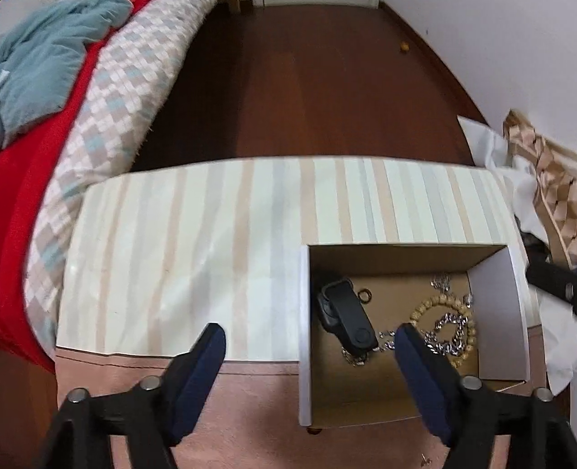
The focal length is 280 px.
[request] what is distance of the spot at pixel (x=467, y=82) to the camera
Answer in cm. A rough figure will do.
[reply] 92 cm.
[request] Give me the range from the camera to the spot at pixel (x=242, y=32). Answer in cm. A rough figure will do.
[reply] 131 cm.
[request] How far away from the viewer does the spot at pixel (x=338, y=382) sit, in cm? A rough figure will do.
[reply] 21 cm.
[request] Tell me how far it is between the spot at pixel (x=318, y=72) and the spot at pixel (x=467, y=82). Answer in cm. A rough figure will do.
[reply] 68 cm.
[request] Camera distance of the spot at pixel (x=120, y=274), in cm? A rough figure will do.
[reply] 25 cm.
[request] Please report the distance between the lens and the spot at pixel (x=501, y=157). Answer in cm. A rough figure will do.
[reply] 61 cm.
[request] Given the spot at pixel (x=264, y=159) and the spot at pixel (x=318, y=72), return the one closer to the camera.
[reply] The spot at pixel (x=264, y=159).
